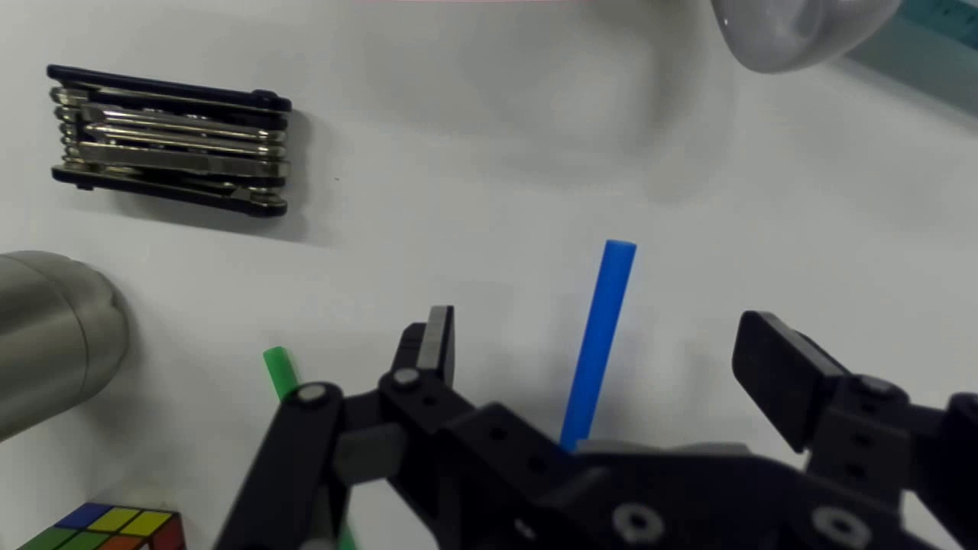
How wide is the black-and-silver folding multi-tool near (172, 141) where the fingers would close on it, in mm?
Approx. 41 millimetres
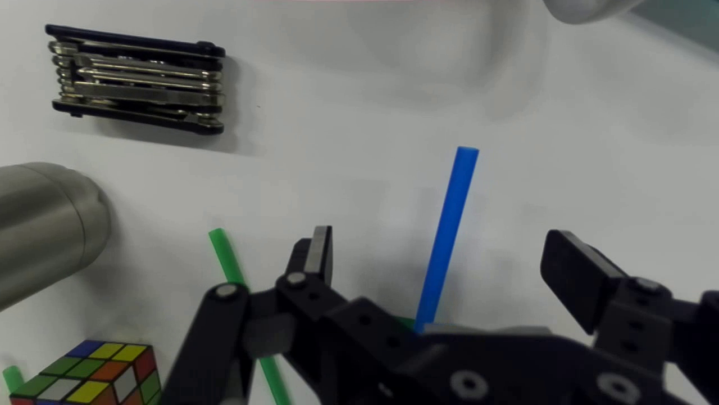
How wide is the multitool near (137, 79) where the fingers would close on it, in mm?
Approx. 41 millimetres
